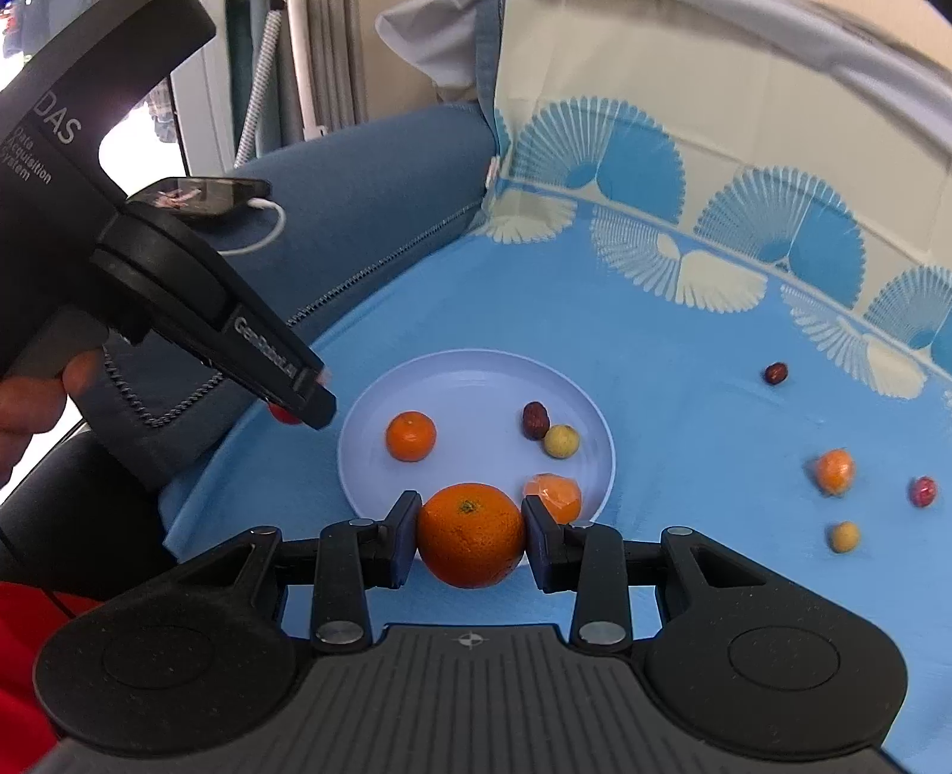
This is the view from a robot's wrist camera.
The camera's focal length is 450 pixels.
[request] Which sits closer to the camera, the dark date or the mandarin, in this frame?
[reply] mandarin
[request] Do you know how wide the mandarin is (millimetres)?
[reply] 38
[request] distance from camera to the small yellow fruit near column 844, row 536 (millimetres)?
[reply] 250
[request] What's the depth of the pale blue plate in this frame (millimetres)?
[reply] 376
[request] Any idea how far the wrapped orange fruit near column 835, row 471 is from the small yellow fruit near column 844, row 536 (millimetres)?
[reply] 61
